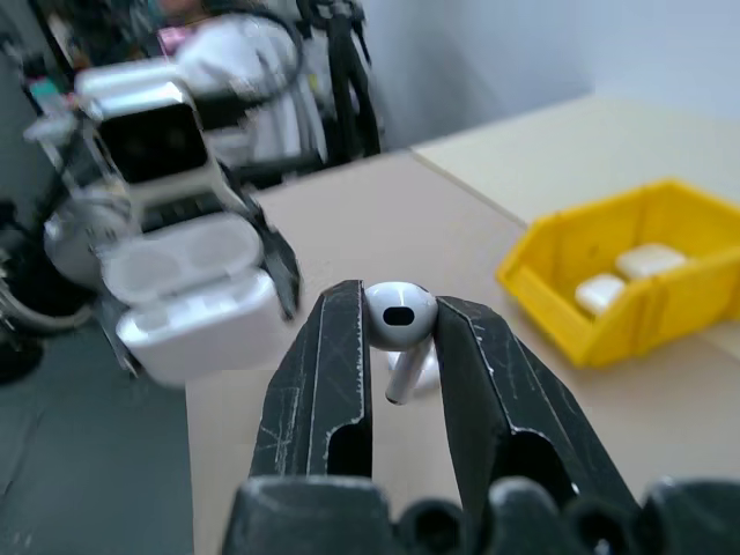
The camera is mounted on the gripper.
distance from the spot at pixel (659, 289) to the spot at pixel (639, 341) (mm):
42
the spot at pixel (639, 341) camera depth (mm):
310
the spot at pixel (219, 465) camera distance (mm):
316
the spot at pixel (635, 272) depth (from camera) (mm):
371
lens-to-spot at pixel (659, 289) distance (mm):
289
depth order the spot at pixel (553, 275) vs the spot at pixel (205, 319) - farther:
spot at pixel (553, 275)
